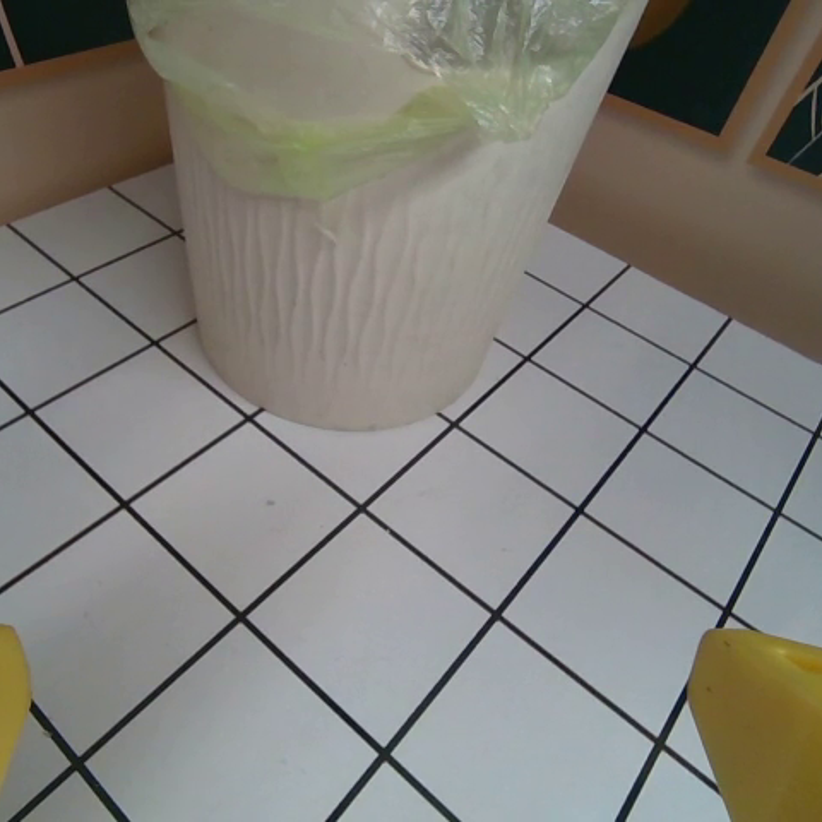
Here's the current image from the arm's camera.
[request] The distance from the gripper fingertips to the large round cream plastic bin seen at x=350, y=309 is what in m?
[reply] about 0.308 metres
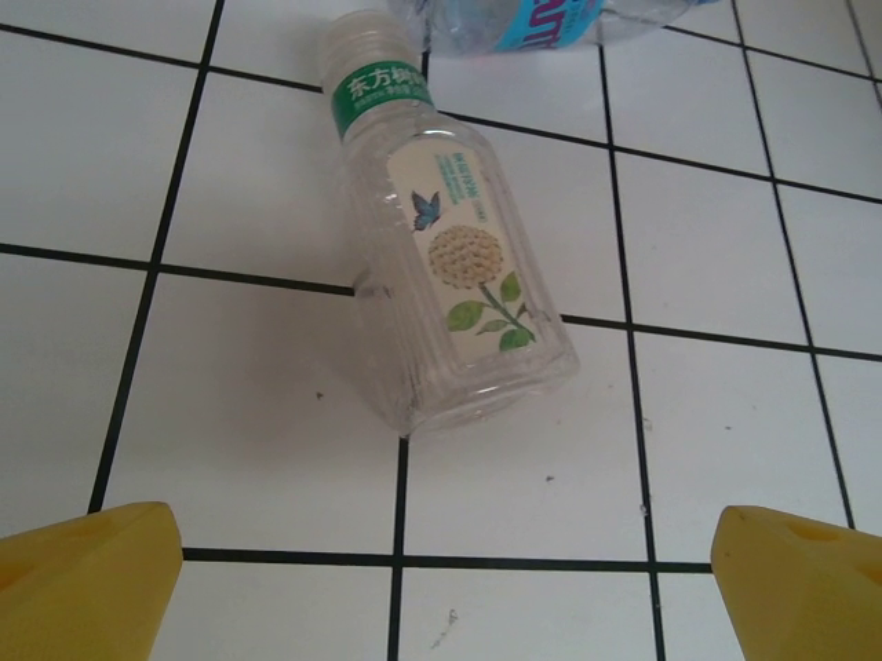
[request] The distance from the gripper fingertips to the bottle seen at x=460, y=327 is what in m?
[reply] about 0.077 metres
